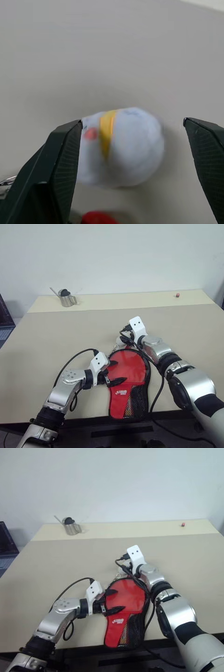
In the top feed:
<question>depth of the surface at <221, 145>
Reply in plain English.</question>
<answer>It's 71mm away.</answer>
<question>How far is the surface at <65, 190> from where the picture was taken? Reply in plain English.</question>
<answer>The camera is 71mm from the surface at <65, 190>.</answer>
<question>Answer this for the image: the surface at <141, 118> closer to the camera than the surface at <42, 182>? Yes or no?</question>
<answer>no</answer>
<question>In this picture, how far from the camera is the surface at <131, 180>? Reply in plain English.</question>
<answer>Roughly 123mm.</answer>
